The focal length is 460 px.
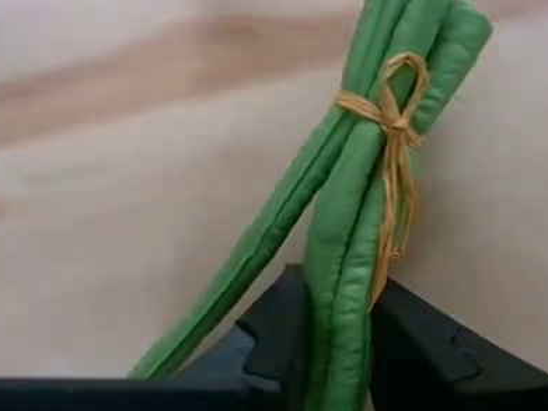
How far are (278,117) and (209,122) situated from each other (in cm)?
1.7

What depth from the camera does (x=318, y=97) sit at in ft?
0.359

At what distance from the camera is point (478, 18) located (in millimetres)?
88

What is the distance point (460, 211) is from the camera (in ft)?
0.323

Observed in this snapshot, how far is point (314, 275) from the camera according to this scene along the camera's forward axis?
0.091 meters

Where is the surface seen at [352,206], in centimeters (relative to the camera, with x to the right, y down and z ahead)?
(1.6, 0.0, 9.1)

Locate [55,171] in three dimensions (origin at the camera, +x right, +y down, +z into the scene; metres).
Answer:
(-0.057, -0.009, 0.122)

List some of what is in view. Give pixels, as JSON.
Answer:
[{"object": "tan tie", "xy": [395, 110]}]

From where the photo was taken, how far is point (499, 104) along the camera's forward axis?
0.100 metres

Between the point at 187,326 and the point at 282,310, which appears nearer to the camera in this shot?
the point at 282,310

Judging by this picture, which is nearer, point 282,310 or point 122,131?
point 282,310

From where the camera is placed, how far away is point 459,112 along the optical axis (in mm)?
103

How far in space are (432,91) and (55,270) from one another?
3.99 inches

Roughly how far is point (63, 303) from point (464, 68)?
110 millimetres

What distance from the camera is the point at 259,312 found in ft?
0.261

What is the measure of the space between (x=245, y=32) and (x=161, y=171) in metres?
0.041

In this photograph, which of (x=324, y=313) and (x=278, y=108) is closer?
(x=324, y=313)

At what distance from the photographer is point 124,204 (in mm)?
118
